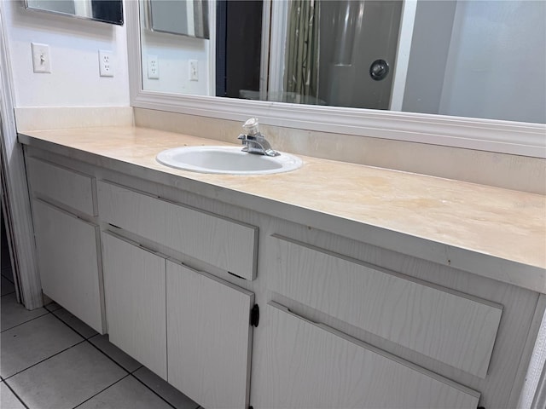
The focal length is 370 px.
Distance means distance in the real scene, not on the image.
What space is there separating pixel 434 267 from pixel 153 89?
160cm

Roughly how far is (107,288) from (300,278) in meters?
0.80

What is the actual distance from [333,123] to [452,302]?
0.78 meters

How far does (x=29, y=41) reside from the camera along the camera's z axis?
1.43 meters

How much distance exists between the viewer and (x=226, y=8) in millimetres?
1863

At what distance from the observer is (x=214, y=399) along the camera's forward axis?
3.35 ft

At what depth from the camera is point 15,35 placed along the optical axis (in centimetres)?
139

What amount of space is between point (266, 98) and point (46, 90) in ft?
3.04

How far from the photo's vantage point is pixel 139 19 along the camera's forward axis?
173 centimetres

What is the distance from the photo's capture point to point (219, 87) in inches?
68.1

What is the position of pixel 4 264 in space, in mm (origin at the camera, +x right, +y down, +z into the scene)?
(-1487, 333, 2062)

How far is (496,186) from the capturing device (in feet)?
3.30

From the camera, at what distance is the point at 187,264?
0.99 metres

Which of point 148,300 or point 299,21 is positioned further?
point 299,21

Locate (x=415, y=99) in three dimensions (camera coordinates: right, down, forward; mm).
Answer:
(800, -590, 2084)

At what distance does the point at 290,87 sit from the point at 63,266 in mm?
1316

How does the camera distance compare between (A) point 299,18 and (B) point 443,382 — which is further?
(A) point 299,18

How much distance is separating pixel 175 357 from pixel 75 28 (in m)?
1.38

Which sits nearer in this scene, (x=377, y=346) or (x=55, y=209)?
(x=377, y=346)

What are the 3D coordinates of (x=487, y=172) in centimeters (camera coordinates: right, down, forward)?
(58, -9, 101)

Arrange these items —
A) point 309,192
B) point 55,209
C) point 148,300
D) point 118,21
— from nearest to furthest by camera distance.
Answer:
point 309,192 < point 148,300 < point 55,209 < point 118,21

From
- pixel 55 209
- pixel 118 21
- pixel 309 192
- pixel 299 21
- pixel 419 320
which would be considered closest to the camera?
pixel 419 320

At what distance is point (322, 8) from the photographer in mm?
2193
